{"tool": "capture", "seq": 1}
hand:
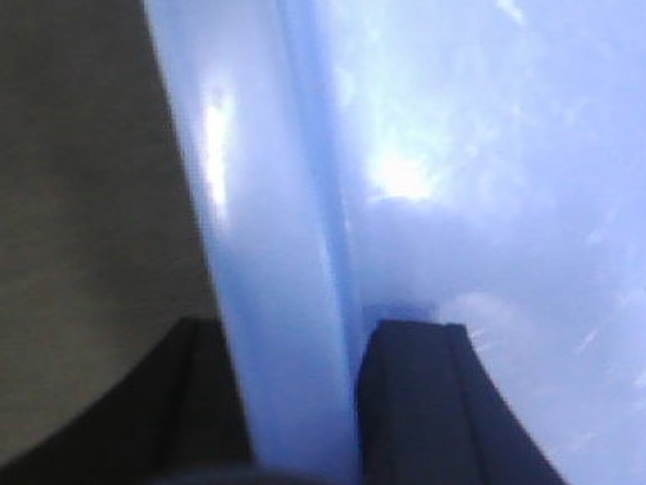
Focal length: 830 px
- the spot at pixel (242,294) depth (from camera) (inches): 4
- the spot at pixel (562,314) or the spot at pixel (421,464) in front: spot at pixel (421,464)
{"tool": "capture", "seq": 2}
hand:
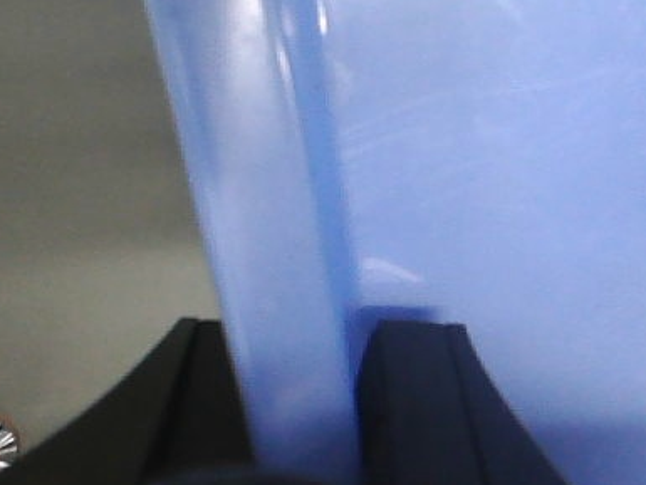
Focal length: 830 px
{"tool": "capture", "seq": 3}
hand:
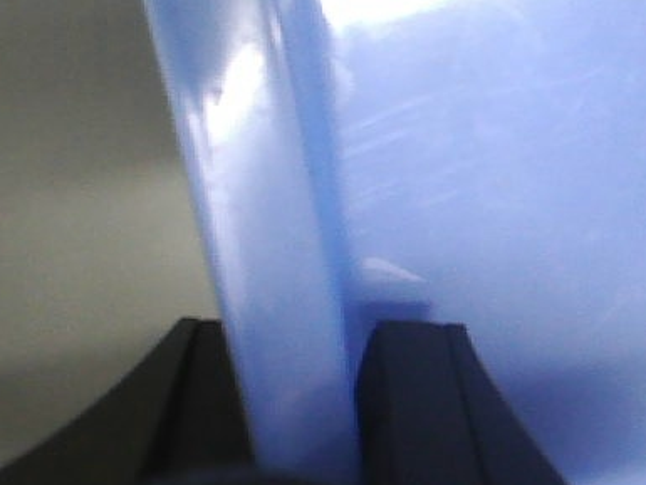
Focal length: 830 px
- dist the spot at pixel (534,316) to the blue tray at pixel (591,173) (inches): 1
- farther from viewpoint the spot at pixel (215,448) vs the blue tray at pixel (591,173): blue tray at pixel (591,173)
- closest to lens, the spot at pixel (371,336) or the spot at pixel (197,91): spot at pixel (197,91)
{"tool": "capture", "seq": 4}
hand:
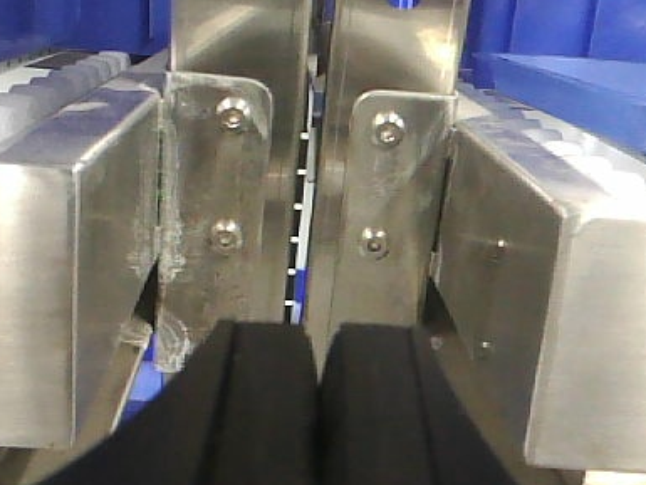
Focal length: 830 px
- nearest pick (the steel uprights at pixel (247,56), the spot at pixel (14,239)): spot at pixel (14,239)
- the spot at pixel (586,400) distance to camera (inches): 8
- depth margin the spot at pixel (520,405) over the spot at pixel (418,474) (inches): 5
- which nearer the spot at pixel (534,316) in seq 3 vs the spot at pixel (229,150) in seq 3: spot at pixel (229,150) in seq 3
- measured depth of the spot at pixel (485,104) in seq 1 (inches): 5
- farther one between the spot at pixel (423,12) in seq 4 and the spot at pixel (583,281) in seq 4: spot at pixel (423,12) in seq 4
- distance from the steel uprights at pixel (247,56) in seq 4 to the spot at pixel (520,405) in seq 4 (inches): 6
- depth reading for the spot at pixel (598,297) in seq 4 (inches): 8
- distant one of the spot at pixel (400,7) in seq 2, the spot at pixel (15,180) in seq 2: spot at pixel (15,180) in seq 2
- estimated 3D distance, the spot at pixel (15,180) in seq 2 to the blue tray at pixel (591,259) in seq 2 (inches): 35
